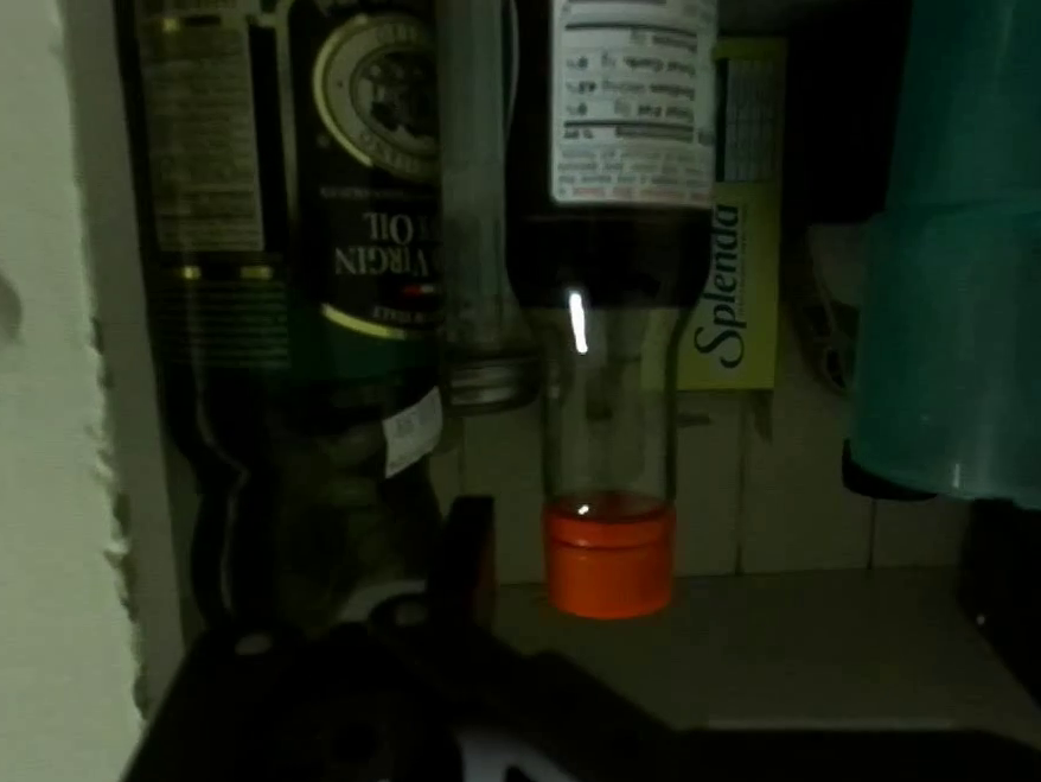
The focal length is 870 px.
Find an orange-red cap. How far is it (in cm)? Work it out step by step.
Pixel: (607, 541)
Endpoints: (545, 557), (672, 557)
Apparent size = 672 - 545 = 127 px
True size ≈ 3.0 cm
Distance = focal length · true size / apparent size = 870 · 3.0 / 127 = 20.6 cm
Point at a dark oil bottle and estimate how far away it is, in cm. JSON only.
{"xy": [280, 87], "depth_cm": 17.9}
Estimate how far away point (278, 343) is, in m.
0.19
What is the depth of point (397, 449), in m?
0.21
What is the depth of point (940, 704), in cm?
41.7
